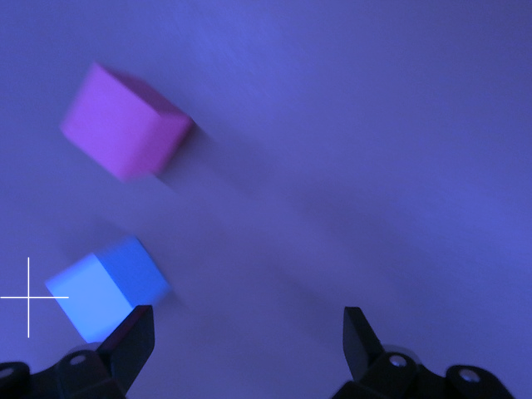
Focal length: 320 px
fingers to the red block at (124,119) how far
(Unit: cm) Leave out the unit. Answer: 17.1
